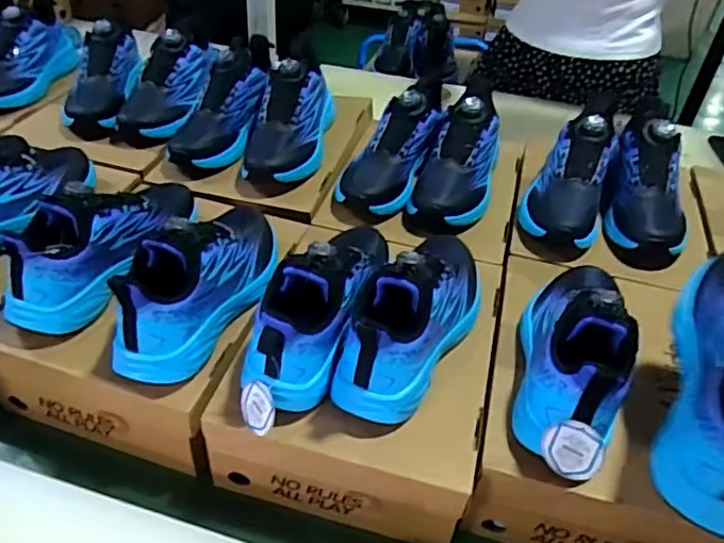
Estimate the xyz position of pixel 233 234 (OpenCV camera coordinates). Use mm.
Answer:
(-139, -40, 650)

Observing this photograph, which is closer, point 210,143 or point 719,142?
point 210,143

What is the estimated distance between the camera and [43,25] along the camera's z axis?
3.263 ft

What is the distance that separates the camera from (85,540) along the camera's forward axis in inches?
21.62

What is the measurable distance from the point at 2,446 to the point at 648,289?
2.490ft

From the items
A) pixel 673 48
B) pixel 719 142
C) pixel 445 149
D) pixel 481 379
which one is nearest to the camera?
pixel 481 379

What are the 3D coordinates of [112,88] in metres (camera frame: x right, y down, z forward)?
(-0.388, -0.283, 0.929)

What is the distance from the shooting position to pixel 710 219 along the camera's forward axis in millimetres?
861

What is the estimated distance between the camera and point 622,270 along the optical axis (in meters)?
0.750

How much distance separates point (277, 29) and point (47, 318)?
30.41 inches

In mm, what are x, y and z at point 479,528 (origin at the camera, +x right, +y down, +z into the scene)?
(114, 249, 590)

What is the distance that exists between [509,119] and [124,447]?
0.826 metres

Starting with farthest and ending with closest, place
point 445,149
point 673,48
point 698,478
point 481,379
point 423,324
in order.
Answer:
1. point 673,48
2. point 445,149
3. point 481,379
4. point 423,324
5. point 698,478

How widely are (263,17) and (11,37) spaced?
427 mm

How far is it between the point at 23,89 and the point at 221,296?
65.6cm

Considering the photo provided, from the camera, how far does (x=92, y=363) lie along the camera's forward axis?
0.601 meters

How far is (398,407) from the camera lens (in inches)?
21.20

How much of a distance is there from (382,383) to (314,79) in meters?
0.512

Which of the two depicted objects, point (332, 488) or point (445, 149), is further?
point (445, 149)

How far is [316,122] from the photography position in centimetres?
86.8

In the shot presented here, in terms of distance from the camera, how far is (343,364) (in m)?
0.554

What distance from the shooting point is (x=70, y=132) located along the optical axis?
94.5 centimetres

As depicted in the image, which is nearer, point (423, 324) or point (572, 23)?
point (423, 324)
